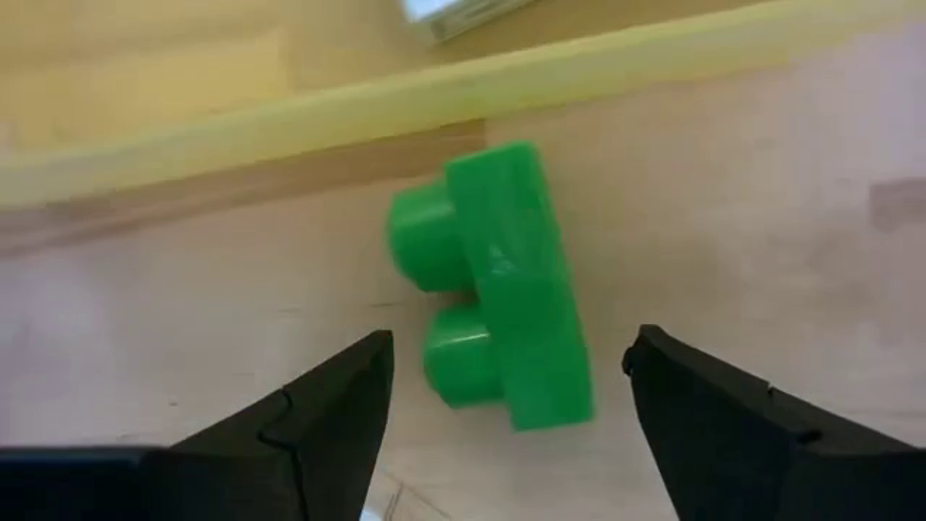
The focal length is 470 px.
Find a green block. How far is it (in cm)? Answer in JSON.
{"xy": [473, 230], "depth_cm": 9.5}
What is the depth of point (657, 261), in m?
0.126
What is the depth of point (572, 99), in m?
0.123
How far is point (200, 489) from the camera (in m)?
0.042
